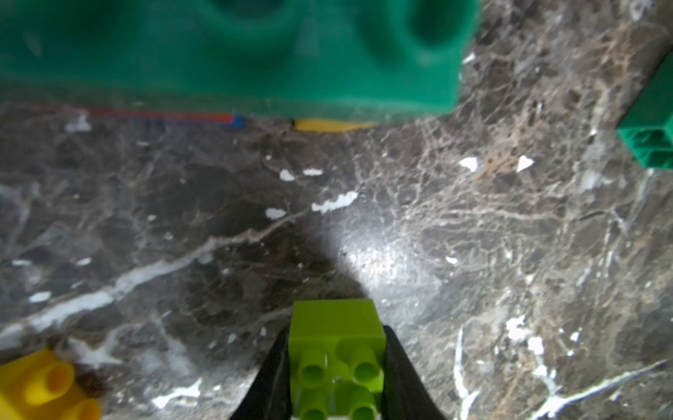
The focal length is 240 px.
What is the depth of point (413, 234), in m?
0.099
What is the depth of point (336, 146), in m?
0.085
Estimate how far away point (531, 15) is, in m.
0.090
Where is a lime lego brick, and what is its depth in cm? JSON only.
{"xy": [337, 336], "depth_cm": 7.7}
